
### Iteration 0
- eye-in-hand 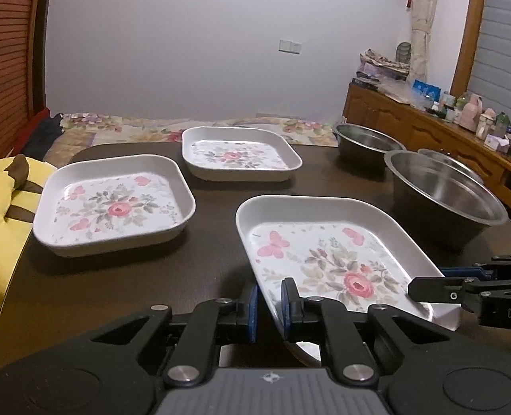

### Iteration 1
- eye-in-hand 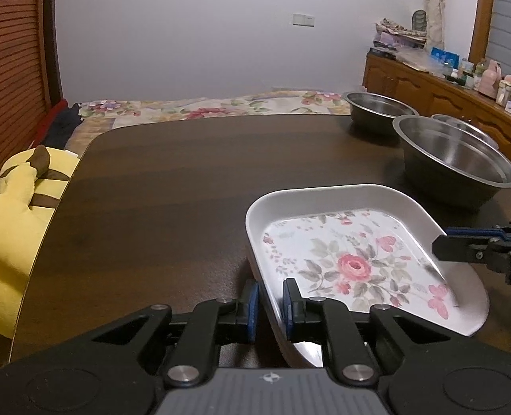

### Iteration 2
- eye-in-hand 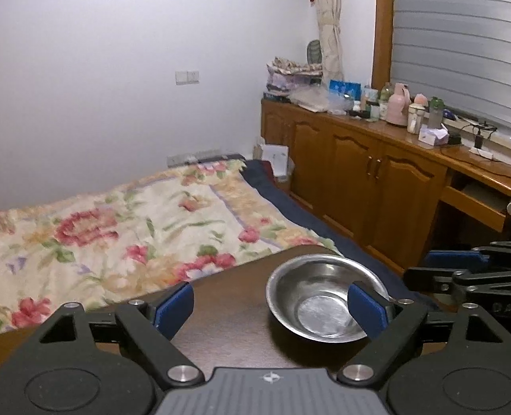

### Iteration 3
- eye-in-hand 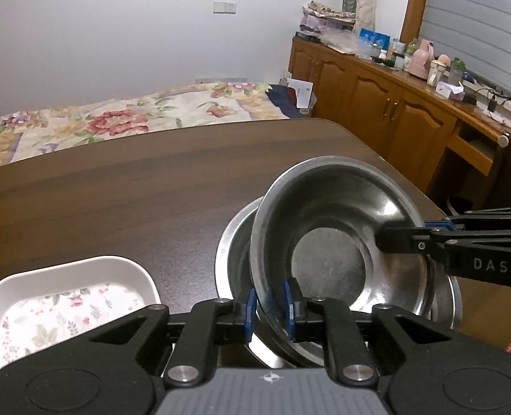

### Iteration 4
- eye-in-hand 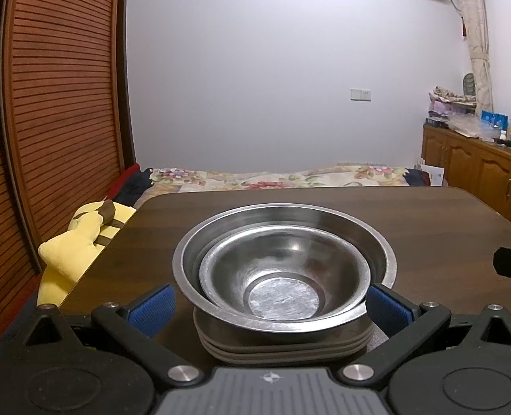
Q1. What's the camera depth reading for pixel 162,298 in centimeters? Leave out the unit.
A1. 13

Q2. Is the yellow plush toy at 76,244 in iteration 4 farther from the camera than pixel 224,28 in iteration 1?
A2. No.

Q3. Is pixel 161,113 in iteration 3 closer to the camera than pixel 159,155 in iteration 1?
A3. No.

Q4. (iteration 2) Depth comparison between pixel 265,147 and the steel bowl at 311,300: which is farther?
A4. pixel 265,147

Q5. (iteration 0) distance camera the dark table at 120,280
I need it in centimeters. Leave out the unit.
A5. 20

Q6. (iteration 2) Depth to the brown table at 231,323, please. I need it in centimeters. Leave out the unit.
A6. 31

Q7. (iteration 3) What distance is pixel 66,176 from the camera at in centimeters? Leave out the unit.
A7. 32

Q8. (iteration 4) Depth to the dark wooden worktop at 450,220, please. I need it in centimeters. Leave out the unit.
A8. 42

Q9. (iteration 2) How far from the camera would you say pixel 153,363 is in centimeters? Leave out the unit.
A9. 6

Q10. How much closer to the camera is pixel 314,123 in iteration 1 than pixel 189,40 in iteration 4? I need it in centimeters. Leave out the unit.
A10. 157

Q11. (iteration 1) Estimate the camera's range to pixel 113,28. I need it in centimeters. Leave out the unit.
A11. 163

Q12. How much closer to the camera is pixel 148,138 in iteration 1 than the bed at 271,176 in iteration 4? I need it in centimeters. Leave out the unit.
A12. 120

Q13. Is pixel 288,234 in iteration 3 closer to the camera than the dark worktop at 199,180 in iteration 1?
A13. Yes.

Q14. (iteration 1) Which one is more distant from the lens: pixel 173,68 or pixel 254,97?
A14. pixel 173,68

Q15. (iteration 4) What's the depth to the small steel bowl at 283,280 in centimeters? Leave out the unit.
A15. 26

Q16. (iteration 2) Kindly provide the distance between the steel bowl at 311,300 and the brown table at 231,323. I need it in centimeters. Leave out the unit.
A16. 10

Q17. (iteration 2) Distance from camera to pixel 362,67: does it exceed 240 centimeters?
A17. No.

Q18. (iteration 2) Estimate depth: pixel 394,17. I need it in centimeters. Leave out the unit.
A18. 148

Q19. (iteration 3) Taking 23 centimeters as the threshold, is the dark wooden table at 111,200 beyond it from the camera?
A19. Yes.

